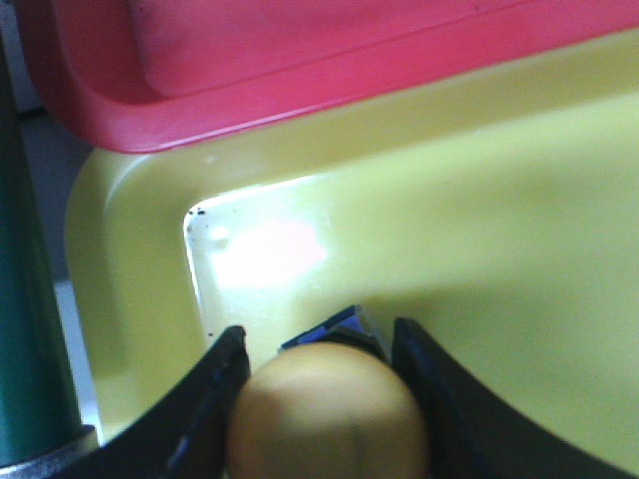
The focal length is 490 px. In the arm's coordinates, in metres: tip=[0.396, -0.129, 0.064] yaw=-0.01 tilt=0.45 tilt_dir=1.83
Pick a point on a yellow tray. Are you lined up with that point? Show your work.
Yellow tray: pixel (466, 204)
Spot straight below the gripper: (328, 362)
Offset right in the picture ≈ 0.042 m
Offset up in the picture ≈ 0.041 m
Picture right, in the arm's axes = (cos(yaw), sin(yaw)) = (cos(-0.01), sin(-0.01)) = (1.000, -0.010)
Picture up, in the arm's axes = (-sin(yaw), cos(yaw)) = (0.010, 1.000)
Move = offset right × picture right + offset up × picture up = 0.042 × (1.000, -0.010) + 0.041 × (0.010, 1.000) = (0.042, 0.041) m
Goal = tip + move = (0.396, -0.129) + (0.042, 0.041) = (0.438, -0.088) m
Distance to move = √(0.042² + 0.041²) = 0.059 m
Lined up (within 0.02 m)? 0.059 ≥ 0.02, so no
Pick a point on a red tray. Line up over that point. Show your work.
Red tray: pixel (141, 75)
Spot straight below the gripper: (328, 362)
Offset right in the picture ≈ -0.067 m
Offset up in the picture ≈ 0.089 m
Picture right, in the arm's axes = (cos(yaw), sin(yaw)) = (cos(-0.01), sin(-0.01)) = (1.000, -0.010)
Picture up, in the arm's axes = (-sin(yaw), cos(yaw)) = (0.010, 1.000)
Move = offset right × picture right + offset up × picture up = -0.067 × (1.000, -0.010) + 0.089 × (0.010, 1.000) = (-0.066, 0.090) m
Goal = tip + move = (0.396, -0.129) + (-0.066, 0.090) = (0.330, -0.039) m
Distance to move = √((-0.066)² + 0.090²) = 0.112 m
Lined up before the move (within 0.02 m)? 0.112 ≥ 0.02, so no
